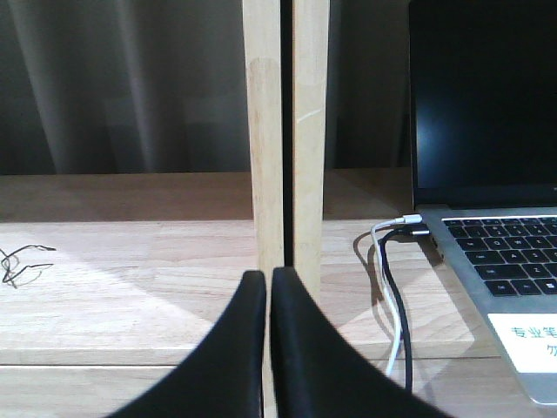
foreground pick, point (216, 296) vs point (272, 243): point (272, 243)
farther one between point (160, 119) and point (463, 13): point (160, 119)
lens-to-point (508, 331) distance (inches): 12.0
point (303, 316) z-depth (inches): 3.5
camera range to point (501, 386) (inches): 13.1
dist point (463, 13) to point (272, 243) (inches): 13.3
